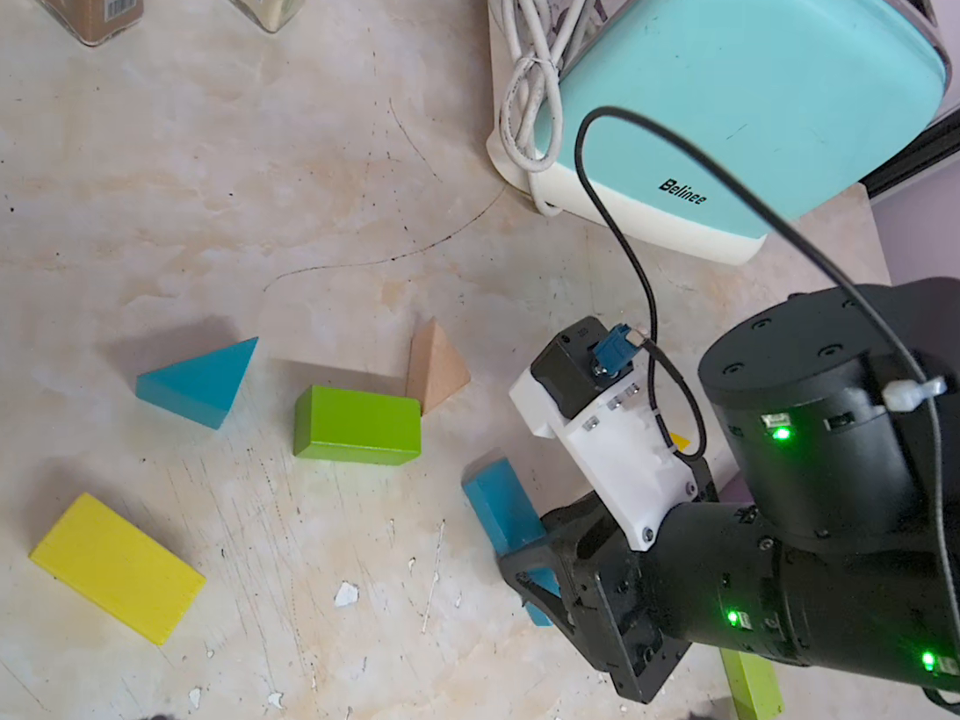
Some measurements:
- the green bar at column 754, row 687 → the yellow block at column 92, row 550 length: 409 mm.
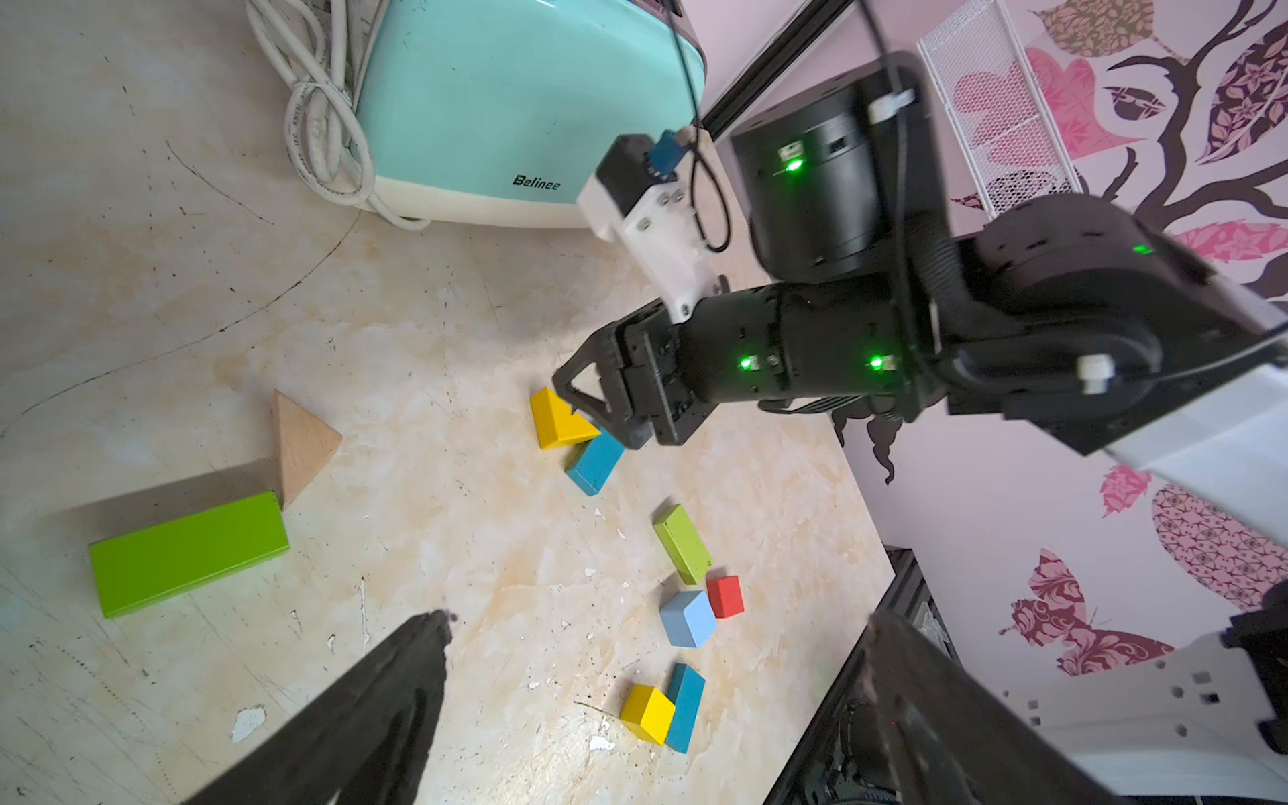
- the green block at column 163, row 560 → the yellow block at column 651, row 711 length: 286 mm.
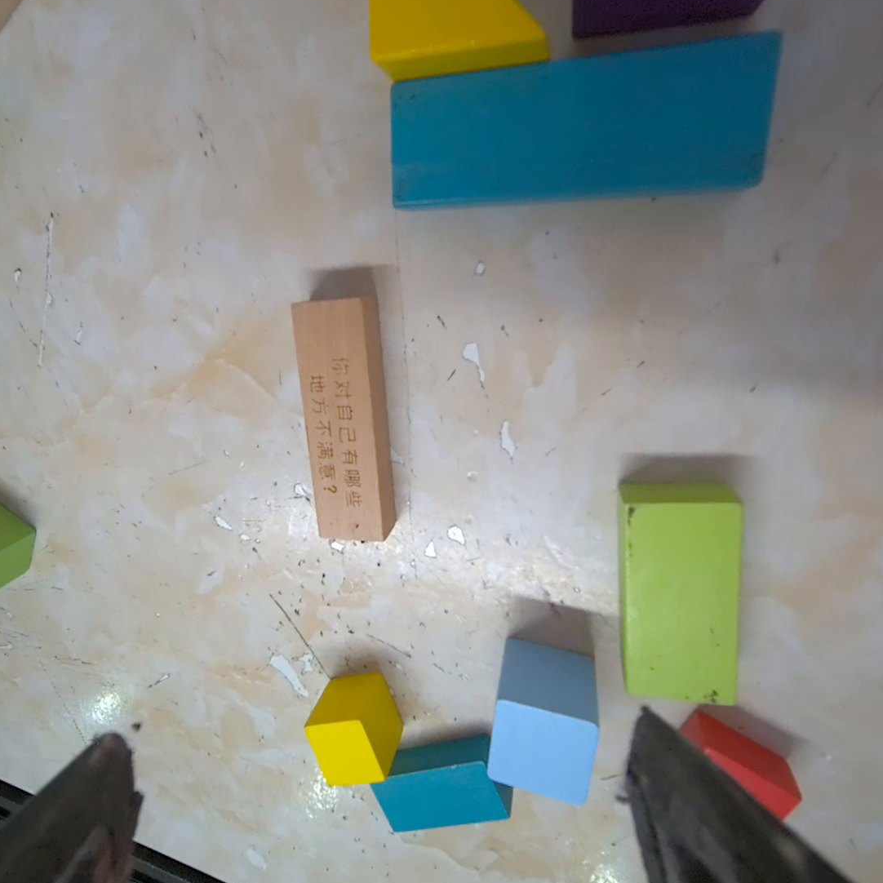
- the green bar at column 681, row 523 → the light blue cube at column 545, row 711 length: 65 mm.
